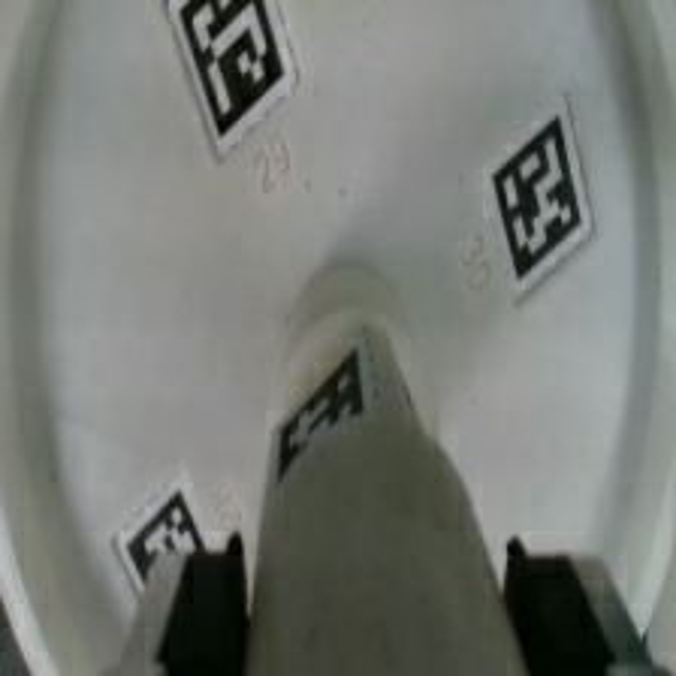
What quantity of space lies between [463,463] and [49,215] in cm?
12.4

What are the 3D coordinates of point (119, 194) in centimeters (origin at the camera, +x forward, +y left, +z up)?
(12.8, 6.0, 2.1)

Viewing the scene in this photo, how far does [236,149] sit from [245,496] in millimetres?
59

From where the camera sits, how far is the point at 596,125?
0.432 ft

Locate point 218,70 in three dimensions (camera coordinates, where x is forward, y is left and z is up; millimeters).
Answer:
(125, 32, 38)

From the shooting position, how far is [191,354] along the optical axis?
137 millimetres

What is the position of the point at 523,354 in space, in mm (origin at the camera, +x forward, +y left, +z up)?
(143, -54, -4)

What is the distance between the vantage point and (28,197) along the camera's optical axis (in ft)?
0.411

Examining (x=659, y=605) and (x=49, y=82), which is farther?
(x=659, y=605)

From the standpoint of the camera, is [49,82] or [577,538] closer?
[49,82]

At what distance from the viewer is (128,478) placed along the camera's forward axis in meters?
0.143

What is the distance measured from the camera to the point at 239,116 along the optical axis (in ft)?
0.417

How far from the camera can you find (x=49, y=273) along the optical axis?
0.129 m

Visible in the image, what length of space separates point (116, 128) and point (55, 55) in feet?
0.055

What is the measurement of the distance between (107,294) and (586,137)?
0.135 meters

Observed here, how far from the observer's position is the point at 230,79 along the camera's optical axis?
0.411 feet

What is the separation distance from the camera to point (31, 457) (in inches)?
5.28

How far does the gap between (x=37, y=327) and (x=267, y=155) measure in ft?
0.222

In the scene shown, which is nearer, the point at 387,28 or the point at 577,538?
the point at 387,28

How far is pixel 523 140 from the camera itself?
0.132m

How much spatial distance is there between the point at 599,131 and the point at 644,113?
0.012 m
